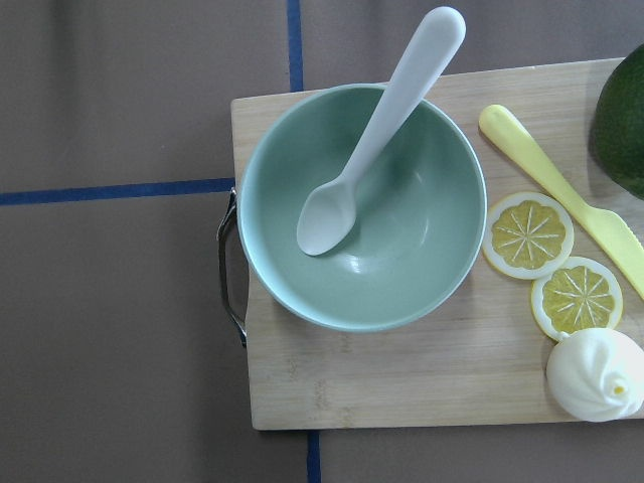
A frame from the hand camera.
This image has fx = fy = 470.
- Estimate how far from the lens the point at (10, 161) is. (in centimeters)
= 37.4
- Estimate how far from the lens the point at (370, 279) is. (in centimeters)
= 29.5
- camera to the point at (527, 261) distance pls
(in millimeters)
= 312
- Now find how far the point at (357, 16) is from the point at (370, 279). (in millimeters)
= 196
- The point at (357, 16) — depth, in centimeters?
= 34.4
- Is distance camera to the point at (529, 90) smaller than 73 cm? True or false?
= True
